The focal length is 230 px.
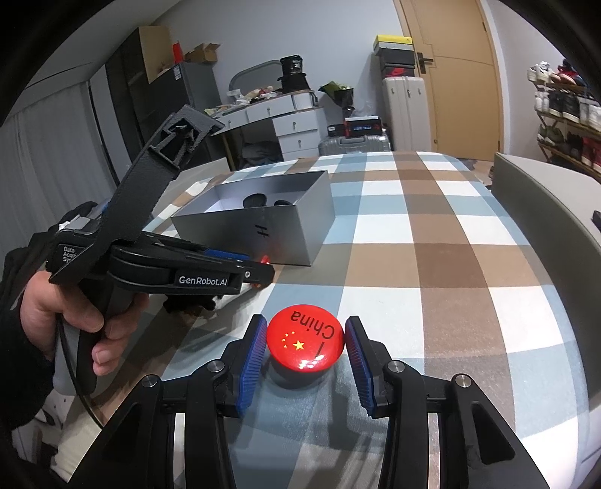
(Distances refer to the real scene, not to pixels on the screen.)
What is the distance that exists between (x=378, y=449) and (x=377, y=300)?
0.362 feet

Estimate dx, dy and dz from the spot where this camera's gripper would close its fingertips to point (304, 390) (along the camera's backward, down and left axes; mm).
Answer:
(1, 43, 3)

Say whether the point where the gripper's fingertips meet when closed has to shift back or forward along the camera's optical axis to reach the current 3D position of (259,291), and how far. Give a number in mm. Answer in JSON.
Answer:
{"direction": "forward", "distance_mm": 81}

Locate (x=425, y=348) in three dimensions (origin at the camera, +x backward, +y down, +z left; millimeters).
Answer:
(-130, 57, -78)

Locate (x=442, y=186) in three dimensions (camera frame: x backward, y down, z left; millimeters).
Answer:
(-312, -120, -216)

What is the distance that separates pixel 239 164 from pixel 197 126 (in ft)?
7.28

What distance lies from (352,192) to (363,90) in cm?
190.4

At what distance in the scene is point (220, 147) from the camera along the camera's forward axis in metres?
1.91

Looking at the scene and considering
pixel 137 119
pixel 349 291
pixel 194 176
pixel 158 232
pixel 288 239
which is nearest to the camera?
pixel 349 291

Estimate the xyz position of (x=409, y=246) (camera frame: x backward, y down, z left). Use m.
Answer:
(-0.215, -0.015, -0.102)

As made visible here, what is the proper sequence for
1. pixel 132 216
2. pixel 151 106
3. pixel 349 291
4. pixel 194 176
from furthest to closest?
pixel 151 106 > pixel 194 176 > pixel 349 291 > pixel 132 216

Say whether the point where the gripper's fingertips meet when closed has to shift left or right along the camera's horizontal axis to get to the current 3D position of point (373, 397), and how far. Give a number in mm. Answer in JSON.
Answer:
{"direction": "right", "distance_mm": 20}

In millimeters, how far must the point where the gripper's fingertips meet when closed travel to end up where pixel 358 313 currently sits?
54

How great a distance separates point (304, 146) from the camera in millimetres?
1646

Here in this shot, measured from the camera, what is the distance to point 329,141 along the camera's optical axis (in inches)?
53.81

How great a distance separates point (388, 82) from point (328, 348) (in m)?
1.69

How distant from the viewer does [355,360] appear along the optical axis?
0.09 m

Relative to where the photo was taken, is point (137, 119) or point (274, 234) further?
point (137, 119)

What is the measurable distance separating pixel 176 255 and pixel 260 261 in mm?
134

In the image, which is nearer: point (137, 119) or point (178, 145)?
point (178, 145)

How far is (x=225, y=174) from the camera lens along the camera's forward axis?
0.63 meters

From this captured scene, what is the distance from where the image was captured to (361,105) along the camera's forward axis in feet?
5.50

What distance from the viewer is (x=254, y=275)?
0.611ft

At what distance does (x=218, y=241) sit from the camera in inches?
9.73

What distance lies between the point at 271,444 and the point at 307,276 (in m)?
0.14

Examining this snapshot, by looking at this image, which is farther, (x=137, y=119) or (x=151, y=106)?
(x=137, y=119)

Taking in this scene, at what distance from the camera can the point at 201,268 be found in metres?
0.12
